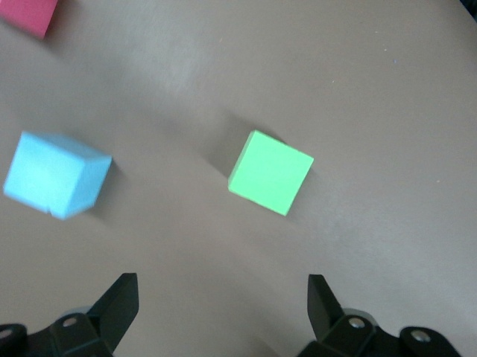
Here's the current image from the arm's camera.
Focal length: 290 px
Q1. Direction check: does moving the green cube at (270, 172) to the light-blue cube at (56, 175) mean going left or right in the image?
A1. left

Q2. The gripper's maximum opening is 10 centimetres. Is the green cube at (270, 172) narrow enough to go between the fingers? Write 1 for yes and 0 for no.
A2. 1

